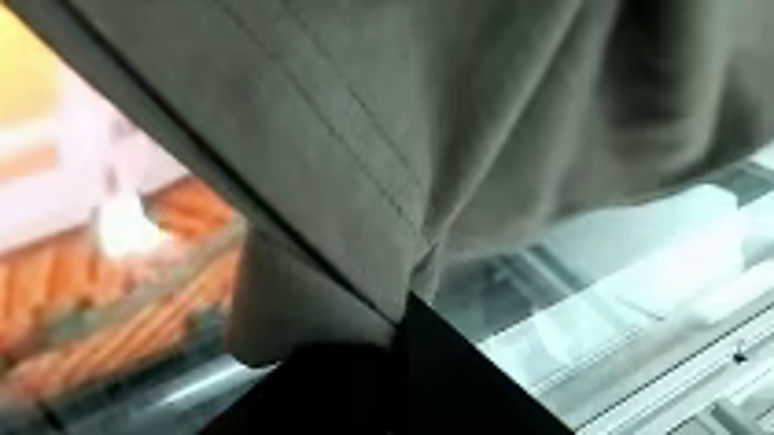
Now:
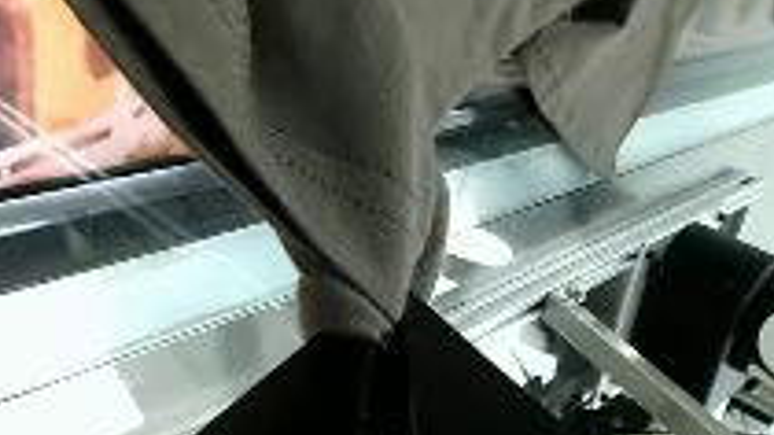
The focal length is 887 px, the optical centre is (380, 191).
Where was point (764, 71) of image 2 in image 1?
out of view
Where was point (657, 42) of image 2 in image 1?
out of view
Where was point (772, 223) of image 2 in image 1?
out of view
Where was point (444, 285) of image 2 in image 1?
out of view
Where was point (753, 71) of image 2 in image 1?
out of view
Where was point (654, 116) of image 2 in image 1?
out of view
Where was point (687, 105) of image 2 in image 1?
out of view
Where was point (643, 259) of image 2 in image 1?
out of view
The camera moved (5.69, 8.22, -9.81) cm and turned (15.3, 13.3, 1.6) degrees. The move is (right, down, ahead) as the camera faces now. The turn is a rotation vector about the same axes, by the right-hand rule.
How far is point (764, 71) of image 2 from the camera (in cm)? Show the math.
Match in image 1: out of view, so can't triangulate
Estimated depth: about 73.2 cm
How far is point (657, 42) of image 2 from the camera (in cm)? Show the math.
Match in image 1: out of view, so can't triangulate
Estimated depth: about 55.0 cm
